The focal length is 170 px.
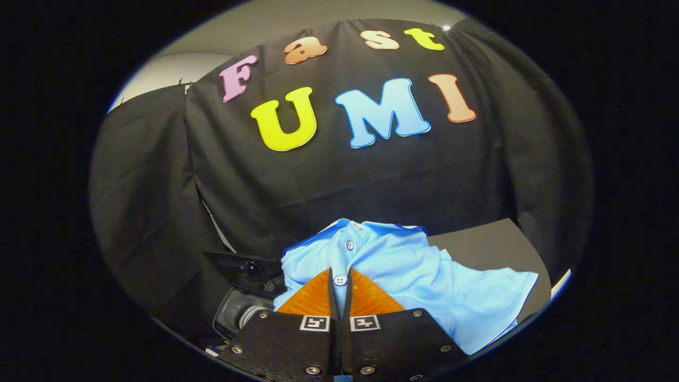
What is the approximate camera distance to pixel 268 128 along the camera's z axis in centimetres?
71.7

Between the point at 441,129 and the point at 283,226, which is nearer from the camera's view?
the point at 441,129

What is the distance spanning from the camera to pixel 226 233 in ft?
2.724

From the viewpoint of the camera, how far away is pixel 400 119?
2.088 feet

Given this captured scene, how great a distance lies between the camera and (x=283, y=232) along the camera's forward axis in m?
0.889

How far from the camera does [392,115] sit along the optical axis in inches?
25.14

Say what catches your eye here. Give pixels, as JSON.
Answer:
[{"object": "black cloth booth wall", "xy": [159, 185]}, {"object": "small grey washing machine", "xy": [238, 312]}]

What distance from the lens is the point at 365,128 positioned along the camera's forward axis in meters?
0.691

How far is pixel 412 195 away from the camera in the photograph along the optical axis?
0.758 m

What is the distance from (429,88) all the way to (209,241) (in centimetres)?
140.7

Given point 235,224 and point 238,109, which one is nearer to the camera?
point 238,109

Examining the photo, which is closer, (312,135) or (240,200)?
(312,135)

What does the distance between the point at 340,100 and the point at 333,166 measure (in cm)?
35.4

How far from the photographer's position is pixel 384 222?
32.94 inches

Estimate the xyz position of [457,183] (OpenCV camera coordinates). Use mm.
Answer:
(529, -80, 691)

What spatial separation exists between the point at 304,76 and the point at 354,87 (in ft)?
0.852

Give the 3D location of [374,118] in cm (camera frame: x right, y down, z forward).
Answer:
(12.6, -39.1, 66.1)

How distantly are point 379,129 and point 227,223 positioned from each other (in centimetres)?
96.1
